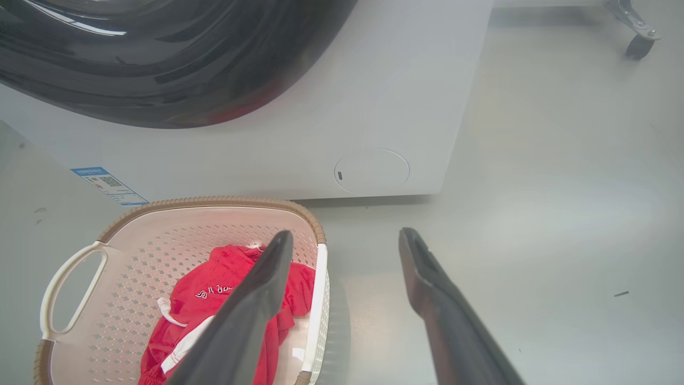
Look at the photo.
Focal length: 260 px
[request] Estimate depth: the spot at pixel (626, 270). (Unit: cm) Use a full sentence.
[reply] From the viewpoint of this photo, the spot at pixel (626, 270) is 30.5 cm away.
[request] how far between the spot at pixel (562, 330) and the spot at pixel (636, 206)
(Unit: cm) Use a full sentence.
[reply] Taking depth into account, the spot at pixel (562, 330) and the spot at pixel (636, 206) are 20.5 cm apart.
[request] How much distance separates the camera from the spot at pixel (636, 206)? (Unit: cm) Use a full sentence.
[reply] Measured from the camera, the spot at pixel (636, 206) is 33.6 cm away.
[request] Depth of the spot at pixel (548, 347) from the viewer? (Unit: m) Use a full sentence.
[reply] The range from the camera to the spot at pixel (548, 347) is 0.295 m.
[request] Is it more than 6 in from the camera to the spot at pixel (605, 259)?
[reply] yes
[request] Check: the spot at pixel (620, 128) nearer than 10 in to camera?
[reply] no
